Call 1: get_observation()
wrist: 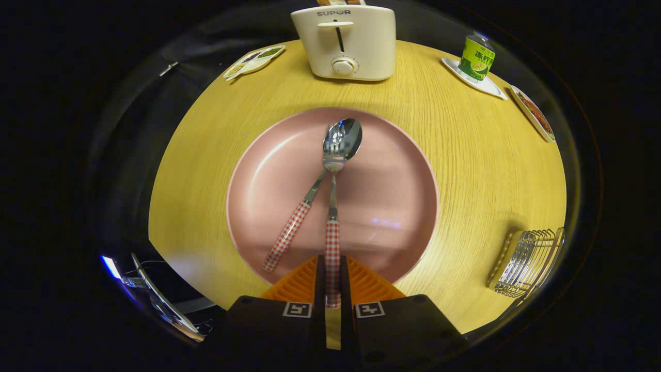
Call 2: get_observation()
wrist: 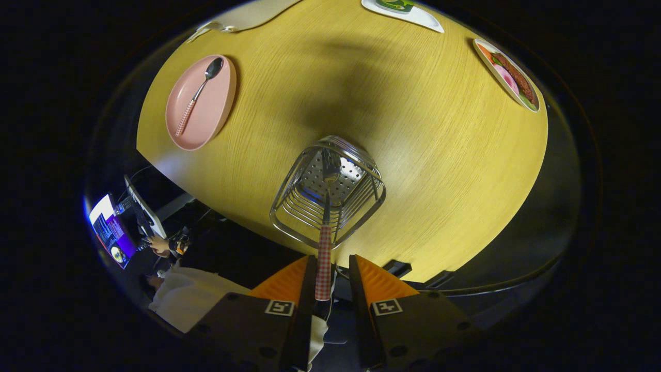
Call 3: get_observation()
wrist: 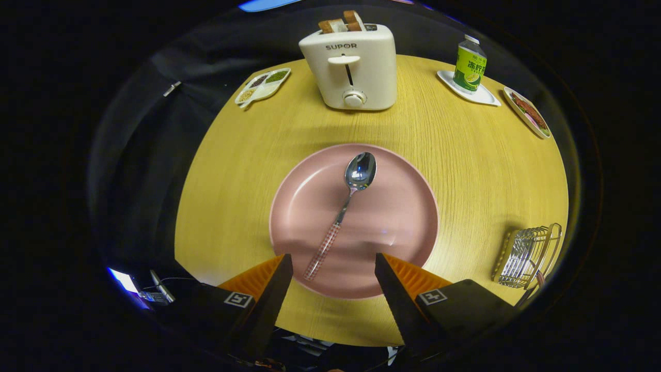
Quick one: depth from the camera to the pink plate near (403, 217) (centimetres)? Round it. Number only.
19
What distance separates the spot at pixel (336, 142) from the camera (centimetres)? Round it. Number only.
25
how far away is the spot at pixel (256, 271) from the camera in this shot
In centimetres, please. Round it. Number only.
10
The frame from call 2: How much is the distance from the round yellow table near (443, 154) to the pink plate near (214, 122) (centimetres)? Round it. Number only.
35
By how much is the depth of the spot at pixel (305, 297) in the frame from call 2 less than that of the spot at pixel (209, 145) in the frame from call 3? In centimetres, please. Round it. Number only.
28
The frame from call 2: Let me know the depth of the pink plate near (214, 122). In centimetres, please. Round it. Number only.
20
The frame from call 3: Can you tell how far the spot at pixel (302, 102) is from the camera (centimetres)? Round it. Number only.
30
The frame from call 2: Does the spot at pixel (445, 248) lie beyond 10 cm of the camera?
Yes.
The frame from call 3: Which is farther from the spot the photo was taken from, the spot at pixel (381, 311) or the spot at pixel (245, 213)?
spot at pixel (245, 213)
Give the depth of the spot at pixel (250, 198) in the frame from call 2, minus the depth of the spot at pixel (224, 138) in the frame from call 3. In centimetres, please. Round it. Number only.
-7
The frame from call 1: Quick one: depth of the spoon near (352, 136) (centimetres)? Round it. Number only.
17
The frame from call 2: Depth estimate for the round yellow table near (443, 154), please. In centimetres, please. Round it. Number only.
19
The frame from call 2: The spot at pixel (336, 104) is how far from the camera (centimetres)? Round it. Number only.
18
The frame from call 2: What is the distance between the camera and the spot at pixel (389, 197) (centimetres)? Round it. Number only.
23
